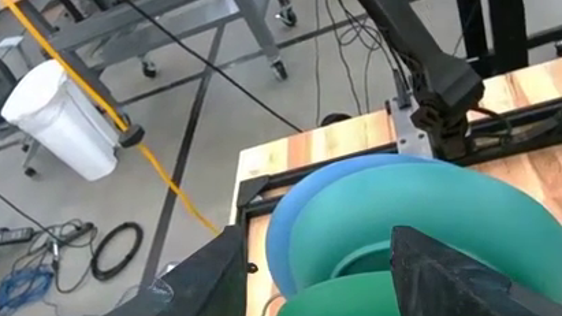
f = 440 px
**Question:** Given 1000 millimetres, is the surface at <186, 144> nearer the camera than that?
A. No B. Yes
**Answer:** A

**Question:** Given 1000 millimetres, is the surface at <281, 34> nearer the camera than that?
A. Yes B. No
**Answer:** B

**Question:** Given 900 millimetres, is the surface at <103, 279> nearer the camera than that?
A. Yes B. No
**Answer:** B

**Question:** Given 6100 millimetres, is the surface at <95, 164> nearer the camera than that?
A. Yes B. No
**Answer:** A

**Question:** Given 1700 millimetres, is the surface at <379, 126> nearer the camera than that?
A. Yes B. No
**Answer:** A

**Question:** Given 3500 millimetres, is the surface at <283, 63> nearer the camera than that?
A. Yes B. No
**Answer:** A

